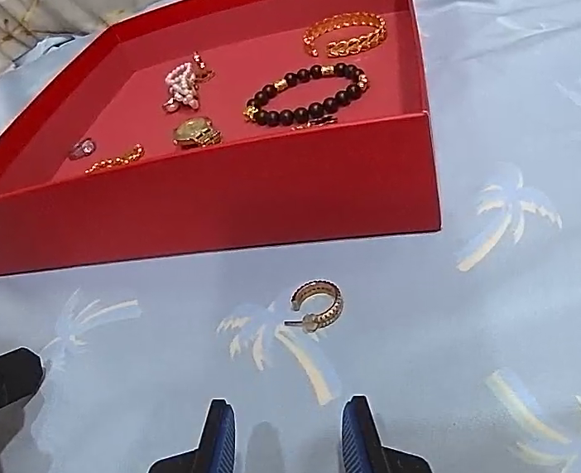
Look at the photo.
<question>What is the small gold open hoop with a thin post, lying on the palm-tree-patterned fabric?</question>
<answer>It is a hoop earring.</answer>
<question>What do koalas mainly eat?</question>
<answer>Koalas mainly eat eucalyptus leaves.</answer>
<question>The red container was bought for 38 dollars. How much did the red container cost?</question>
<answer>The red container cost 38 dollars.</answer>
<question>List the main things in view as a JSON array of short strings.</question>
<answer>["red box", "gold hoop earring", "dark beaded bracelet", "gold bracelet", "other small jewelry", "pale blue fabric with palm trees", "gripper fingers"]</answer>
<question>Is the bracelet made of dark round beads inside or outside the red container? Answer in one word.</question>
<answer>Inside</answer>
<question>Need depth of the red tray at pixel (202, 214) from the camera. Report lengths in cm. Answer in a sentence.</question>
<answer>The camera is 19.5 cm from the red tray at pixel (202, 214).</answer>
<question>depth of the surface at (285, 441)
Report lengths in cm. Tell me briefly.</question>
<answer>Estimated at 13.9 cm.</answer>
